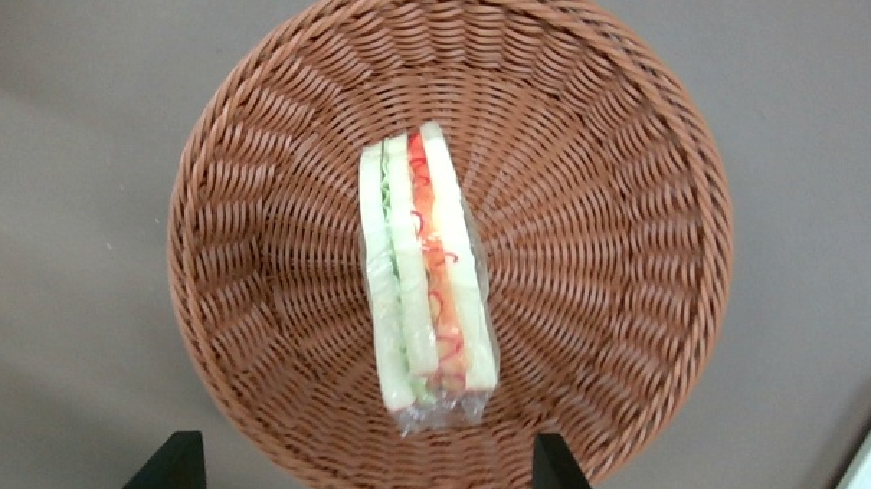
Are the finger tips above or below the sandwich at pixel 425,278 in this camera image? Below
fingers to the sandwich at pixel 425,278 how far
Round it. Approx. 0.09 m
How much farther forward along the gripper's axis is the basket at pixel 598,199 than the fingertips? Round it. Approx. 0.17 m
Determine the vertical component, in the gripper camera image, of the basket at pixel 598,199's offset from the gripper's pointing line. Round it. Up 0.06 m
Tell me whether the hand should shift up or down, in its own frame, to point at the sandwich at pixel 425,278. Up
